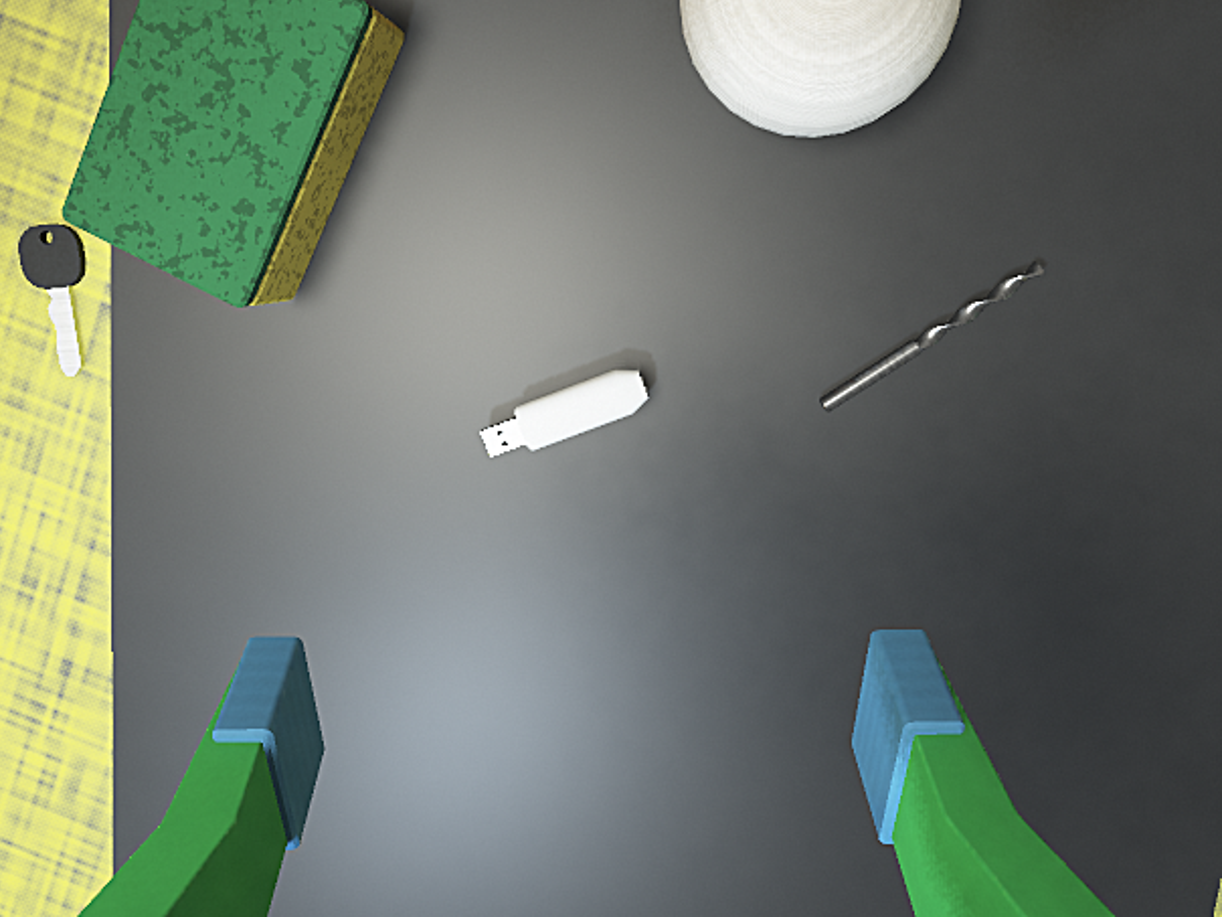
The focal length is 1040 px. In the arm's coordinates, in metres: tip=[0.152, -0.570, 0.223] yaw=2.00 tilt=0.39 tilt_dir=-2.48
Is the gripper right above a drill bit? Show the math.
Drill bit: pixel (923, 341)
Spot straight below the gripper: (638, 446)
Gap right in the picture ≈ 0.081 m
Gap up in the picture ≈ 0.032 m
Picture right, in the arm's axes = (cos(yaw), sin(yaw)) = (cos(2.00), sin(2.00)) = (-0.416, 0.909)
Picture up, in the arm's axes = (-sin(yaw), cos(yaw)) = (-0.909, -0.416)
Move = gap right × picture right + gap up × picture up = 0.081 × (-0.416, 0.909) + 0.032 × (-0.909, -0.416) = (-0.063, 0.060) m
Goal = tip + move = (0.152, -0.570) + (-0.063, 0.060) = (0.089, -0.510) m
Distance to move = √((-0.063)² + 0.060²) = 0.087 m
Lined up (within 0.02 m)? 0.087 ≥ 0.02, so no
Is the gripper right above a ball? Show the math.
Ball: pixel (818, 29)
Spot straight below the gripper: (638, 446)
Gap right in the picture ≈ 0.042 m
Gap up in the picture ≈ 0.105 m
Picture right, in the arm's axes = (cos(yaw), sin(yaw)) = (cos(2.00), sin(2.00)) = (-0.416, 0.909)
Picture up, in the arm's axes = (-sin(yaw), cos(yaw)) = (-0.909, -0.416)
Move = gap right × picture right + gap up × picture up = 0.042 × (-0.416, 0.909) + 0.105 × (-0.909, -0.416) = (-0.113, -0.006) m
Goal = tip + move = (0.152, -0.570) + (-0.113, -0.006) = (0.039, -0.576) m
Distance to move = √((-0.113)² + (-0.006)²) = 0.113 m
Lined up (within 0.02 m)? 0.113 ≥ 0.02, so no
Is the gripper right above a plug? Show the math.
Plug: pixel (569, 411)
Spot straight below the gripper: (638, 446)
Gap right in the picture ≈ -0.020 m
Gap up in the picture ≈ 0.012 m
Picture right, in the arm's axes = (cos(yaw), sin(yaw)) = (cos(2.00), sin(2.00)) = (-0.416, 0.909)
Picture up, in the arm's axes = (-sin(yaw), cos(yaw)) = (-0.909, -0.416)
Move = gap right × picture right + gap up × picture up = -0.020 × (-0.416, 0.909) + 0.012 × (-0.909, -0.416) = (-0.003, -0.023) m
Goal = tip + move = (0.152, -0.570) + (-0.003, -0.023) = (0.149, -0.593) m
Distance to move = √((-0.003)² + (-0.023)²) = 0.023 m
Lined up (within 0.02 m)? 0.023 ≥ 0.02, so no
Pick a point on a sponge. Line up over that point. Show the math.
Sponge: pixel (231, 120)
Spot straight below the gripper: (638, 446)
Gap right in the picture ≈ -0.103 m
Gap up in the picture ≈ 0.092 m
Picture right, in the arm's axes = (cos(yaw), sin(yaw)) = (cos(2.00), sin(2.00)) = (-0.416, 0.909)
Picture up, in the arm's axes = (-sin(yaw), cos(yaw)) = (-0.909, -0.416)
Move = gap right × picture right + gap up × picture up = -0.103 × (-0.416, 0.909) + 0.092 × (-0.909, -0.416) = (-0.041, -0.132) m
Goal = tip + move = (0.152, -0.570) + (-0.041, -0.132) = (0.111, -0.702) m
Distance to move = √((-0.041)² + (-0.132)²) = 0.138 m
Already lined up (within 0.02 m)? 0.138 ≥ 0.02, so no
